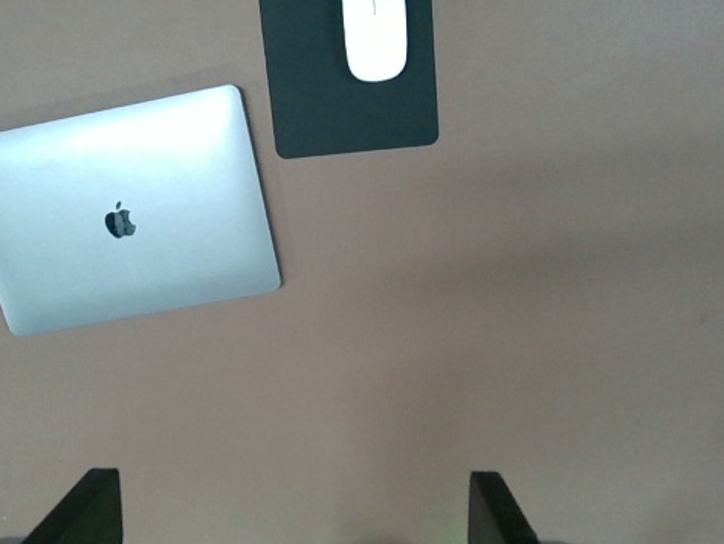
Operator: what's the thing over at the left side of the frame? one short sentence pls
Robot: It's a closed silver laptop with an Apple logo on the lid.
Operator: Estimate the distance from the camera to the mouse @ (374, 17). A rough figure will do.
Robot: 22 in
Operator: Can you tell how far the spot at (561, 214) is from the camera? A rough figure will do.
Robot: 25 in
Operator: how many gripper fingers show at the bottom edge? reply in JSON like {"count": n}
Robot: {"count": 2}
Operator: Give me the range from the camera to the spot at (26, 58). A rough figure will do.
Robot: 22 in
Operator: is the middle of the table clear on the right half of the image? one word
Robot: Yes
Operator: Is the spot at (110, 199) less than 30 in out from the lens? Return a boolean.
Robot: true
